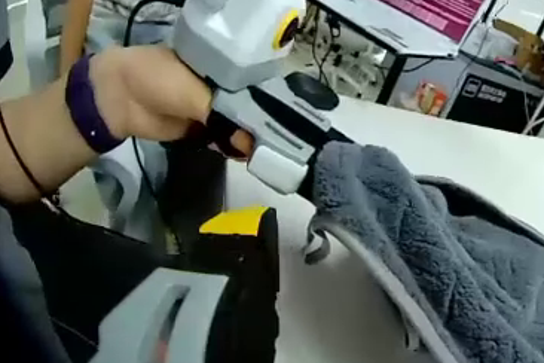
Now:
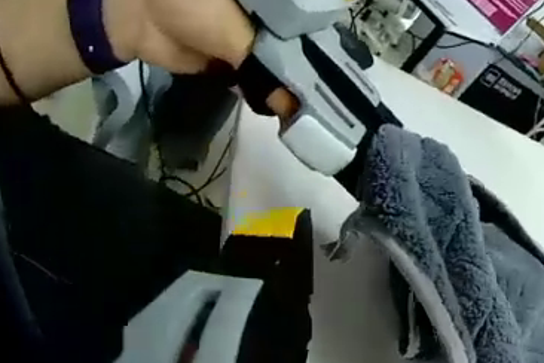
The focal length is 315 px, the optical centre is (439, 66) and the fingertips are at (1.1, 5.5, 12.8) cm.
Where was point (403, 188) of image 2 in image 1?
[342, 184]
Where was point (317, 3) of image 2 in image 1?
[249, 58]
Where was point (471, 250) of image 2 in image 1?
[421, 230]
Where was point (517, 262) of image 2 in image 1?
[501, 243]
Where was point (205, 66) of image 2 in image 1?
[185, 130]
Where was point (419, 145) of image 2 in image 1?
[360, 151]
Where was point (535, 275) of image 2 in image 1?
[527, 254]
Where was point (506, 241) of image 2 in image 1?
[488, 228]
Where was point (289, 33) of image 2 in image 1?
[236, 86]
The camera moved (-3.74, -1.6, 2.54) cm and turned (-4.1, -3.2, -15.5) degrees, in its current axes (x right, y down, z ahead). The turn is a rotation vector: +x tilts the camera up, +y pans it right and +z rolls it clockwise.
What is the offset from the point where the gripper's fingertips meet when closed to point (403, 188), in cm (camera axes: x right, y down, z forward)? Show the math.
In image 1: (342, 184)
Lens distortion: too large to triangulate
Estimated depth ≈ 12.5 cm
Right of the camera ≈ -1.5 cm
Down from the camera ≈ 5.1 cm
Offset = (right, down, depth) − fingertips = (-1.5, 5.1, 12.5) − (1.1, 5.5, 12.8) = (-2.6, -0.4, -0.3) cm
Would the fingertips close on that exact spot? maybe
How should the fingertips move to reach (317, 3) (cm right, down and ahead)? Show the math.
In image 1: (249, 58)
Lens distortion: too large to triangulate
Estimated depth ≈ 13.3 cm
Right of the camera ≈ -5.6 cm
Down from the camera ≈ -2.9 cm
Offset = (right, down, depth) − fingertips = (-5.6, -2.9, 13.3) − (1.1, 5.5, 12.8) = (-6.7, -8.4, 0.5) cm
Would the fingertips close on that exact spot? no
